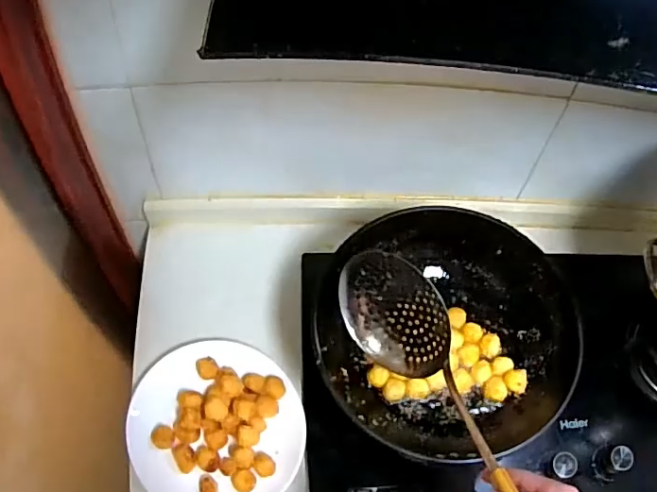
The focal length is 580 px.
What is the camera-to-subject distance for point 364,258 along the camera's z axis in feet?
2.152

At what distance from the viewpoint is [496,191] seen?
89.1 cm

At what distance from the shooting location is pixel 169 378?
31.10 inches

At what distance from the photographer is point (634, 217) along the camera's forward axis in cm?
93.5

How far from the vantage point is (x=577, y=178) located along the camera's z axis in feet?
2.922

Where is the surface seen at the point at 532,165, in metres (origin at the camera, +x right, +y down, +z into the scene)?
(0.306, -0.127, 0.840)

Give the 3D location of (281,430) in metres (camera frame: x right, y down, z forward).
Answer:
(-0.069, 0.242, 0.750)

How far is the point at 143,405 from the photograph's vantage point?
2.533ft

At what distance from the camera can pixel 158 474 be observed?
2.344ft

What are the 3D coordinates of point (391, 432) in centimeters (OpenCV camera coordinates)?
(7.0, 22.0, 66.2)

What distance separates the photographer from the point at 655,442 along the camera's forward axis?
2.496 ft

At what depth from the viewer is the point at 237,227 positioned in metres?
0.884
